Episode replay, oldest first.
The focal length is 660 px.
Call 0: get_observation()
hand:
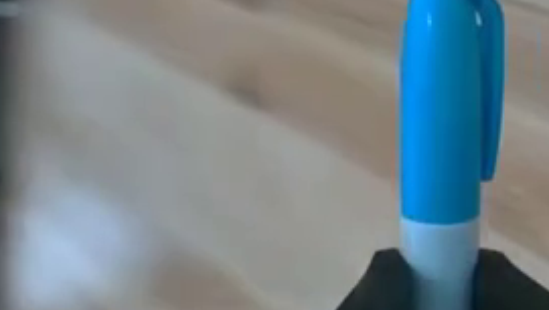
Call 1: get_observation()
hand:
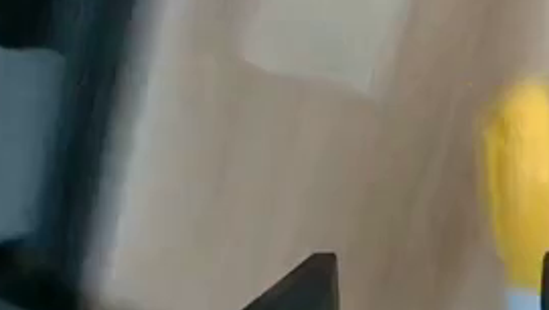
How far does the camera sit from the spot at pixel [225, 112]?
14.4 cm
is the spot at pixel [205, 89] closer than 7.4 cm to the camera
No
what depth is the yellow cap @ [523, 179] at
11.7 cm
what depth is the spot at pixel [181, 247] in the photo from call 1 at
15.1 cm
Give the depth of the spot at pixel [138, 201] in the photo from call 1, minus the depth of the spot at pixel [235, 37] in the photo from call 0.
-16.0 cm
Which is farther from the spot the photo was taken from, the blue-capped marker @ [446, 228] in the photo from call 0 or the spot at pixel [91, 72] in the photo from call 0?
The spot at pixel [91, 72] in the photo from call 0
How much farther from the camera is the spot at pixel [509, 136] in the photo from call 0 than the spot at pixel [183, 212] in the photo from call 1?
6.0 cm
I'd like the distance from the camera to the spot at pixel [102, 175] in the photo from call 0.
42.4 cm
